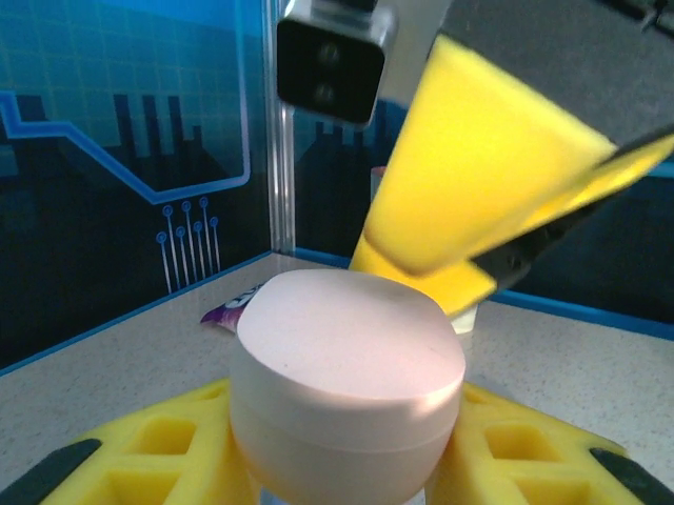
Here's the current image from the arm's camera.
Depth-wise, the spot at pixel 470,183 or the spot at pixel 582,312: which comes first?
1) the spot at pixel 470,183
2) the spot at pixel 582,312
1
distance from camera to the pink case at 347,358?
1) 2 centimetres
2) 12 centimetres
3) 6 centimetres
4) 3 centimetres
3
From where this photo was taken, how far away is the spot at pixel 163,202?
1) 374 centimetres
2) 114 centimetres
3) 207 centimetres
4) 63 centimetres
4
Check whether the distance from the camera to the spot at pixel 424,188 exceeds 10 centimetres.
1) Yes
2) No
2
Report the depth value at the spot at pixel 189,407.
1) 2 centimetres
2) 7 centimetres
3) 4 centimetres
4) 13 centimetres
2
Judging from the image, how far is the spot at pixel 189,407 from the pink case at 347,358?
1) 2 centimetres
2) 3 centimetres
2
